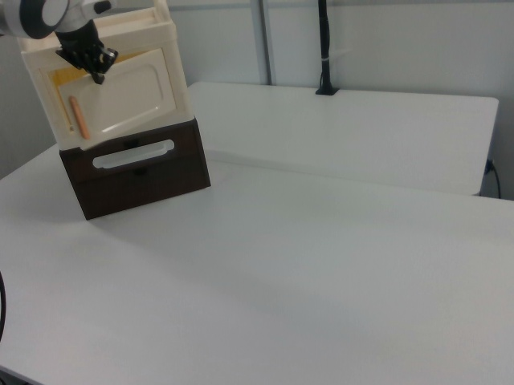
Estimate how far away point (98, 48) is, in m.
0.953
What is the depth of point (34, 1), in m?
0.734
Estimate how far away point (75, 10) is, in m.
0.853
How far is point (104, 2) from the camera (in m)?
0.882
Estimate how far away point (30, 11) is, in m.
0.736
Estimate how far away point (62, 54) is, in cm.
98.9
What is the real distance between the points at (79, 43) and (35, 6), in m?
0.179
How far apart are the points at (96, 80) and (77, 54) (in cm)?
8.6
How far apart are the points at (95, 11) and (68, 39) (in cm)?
7.4
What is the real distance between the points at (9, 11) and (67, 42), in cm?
18.0
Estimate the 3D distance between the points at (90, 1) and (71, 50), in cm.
11.0
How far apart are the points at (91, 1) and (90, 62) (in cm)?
14.8
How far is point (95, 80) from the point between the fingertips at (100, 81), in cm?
1.8
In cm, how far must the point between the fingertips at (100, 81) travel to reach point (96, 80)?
1.9
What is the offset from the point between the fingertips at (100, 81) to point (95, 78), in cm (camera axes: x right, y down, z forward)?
-0.2, -0.1, -2.6
